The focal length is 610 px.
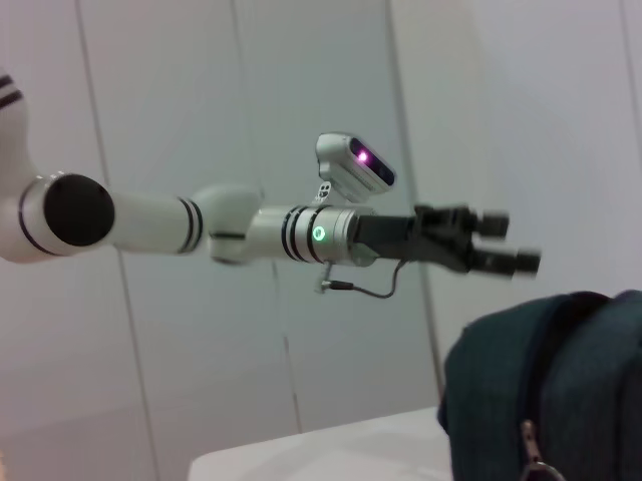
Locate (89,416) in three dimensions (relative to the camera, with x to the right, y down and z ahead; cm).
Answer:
(-57.3, 42.0, 147.8)

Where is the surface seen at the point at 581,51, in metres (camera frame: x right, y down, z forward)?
(0.318, -0.240, 0.770)

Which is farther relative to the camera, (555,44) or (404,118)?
(404,118)

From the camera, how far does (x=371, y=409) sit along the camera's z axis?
1.47 metres

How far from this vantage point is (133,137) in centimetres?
139.3

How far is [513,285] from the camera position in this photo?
104.6 cm

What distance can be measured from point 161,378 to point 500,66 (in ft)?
3.40

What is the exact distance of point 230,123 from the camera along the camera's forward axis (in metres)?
1.40

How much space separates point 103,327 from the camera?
146.3cm

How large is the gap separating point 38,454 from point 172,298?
1.641ft

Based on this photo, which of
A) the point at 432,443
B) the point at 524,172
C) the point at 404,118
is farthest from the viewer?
the point at 404,118

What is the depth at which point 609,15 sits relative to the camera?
2.322 ft

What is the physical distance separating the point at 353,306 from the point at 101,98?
74.6cm

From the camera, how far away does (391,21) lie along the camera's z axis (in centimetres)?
134.9

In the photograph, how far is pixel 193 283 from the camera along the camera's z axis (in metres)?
1.44

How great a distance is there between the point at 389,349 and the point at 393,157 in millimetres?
452

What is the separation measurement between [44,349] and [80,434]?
0.735ft

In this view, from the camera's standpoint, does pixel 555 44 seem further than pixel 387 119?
No

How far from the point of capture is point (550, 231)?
91.1 centimetres

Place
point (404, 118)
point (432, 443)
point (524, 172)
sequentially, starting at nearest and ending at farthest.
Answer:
point (432, 443), point (524, 172), point (404, 118)

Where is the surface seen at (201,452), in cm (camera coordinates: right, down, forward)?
(-30.9, 51.4, 149.5)

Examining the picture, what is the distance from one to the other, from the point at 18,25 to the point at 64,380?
0.83 m

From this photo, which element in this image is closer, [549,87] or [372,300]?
[549,87]
